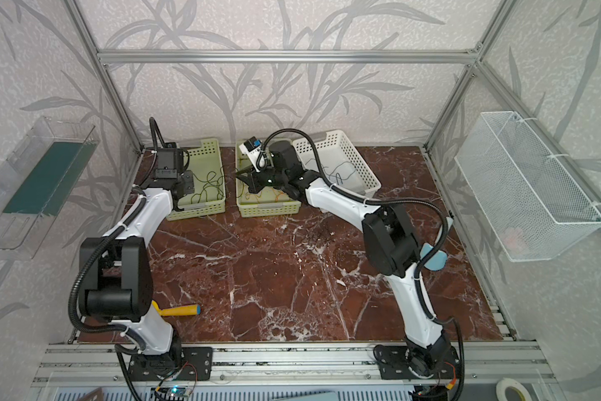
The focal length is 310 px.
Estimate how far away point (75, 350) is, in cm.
78.4
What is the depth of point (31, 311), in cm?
73.6
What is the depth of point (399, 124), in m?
1.22
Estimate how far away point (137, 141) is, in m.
1.23
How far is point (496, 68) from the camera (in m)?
0.93
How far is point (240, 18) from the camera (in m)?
0.90
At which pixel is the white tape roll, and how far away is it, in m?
(504, 383), 0.718 m
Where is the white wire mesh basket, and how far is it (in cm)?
(534, 205), 64.1 cm
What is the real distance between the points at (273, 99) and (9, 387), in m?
1.05
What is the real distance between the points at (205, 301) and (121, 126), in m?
0.72
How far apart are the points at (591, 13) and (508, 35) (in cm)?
23.2
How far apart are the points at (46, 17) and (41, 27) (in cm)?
3.9
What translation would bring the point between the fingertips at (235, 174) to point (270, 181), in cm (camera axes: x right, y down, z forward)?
10.6, 1.7, -9.4
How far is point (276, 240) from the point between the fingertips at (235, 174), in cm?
24.7
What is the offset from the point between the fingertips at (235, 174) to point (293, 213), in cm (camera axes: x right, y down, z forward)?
18.2, 13.1, 10.3
